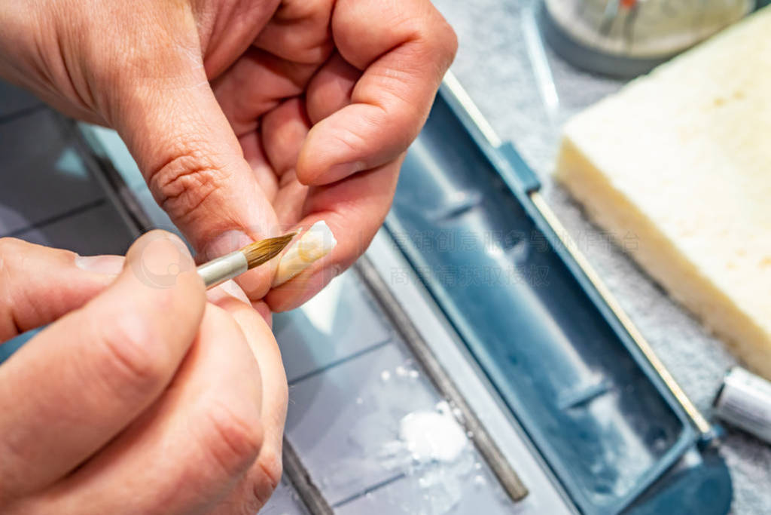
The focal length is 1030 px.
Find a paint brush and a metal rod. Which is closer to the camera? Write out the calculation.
Paint brush: at (242, 260), depth ≈ 24.7 cm
Metal rod: at (620, 314), depth ≈ 35.6 cm
Comparison: 24.7 < 35.6
Closer to the camera: paint brush
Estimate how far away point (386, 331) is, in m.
0.321
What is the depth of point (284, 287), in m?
0.284
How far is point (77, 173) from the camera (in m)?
0.334
